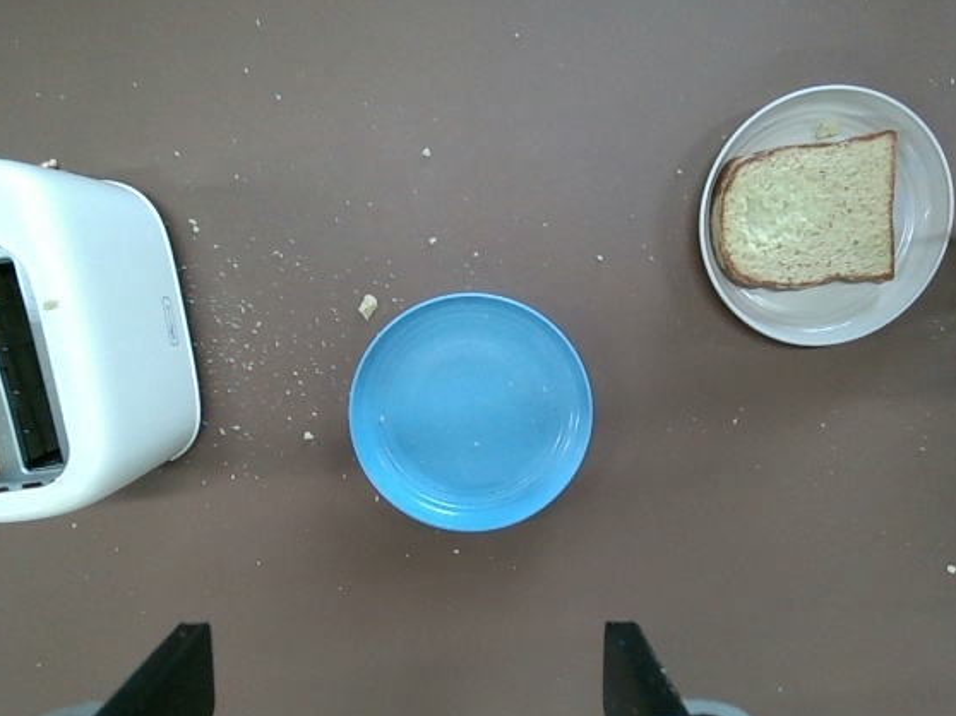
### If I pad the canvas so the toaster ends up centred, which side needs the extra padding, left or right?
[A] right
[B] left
[B]

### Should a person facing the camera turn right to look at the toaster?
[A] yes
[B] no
[A]

